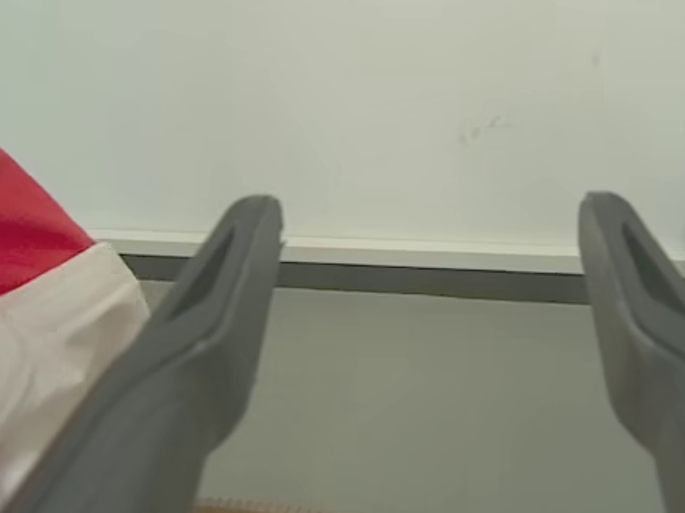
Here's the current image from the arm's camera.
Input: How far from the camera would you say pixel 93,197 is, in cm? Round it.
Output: 86 cm
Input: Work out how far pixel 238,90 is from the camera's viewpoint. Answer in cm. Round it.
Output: 72 cm
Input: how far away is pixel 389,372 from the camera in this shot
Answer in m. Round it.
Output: 0.76 m
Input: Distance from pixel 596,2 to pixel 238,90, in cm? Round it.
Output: 34 cm
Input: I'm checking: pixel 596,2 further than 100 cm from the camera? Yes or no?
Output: no
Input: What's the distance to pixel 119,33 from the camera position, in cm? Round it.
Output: 72 cm
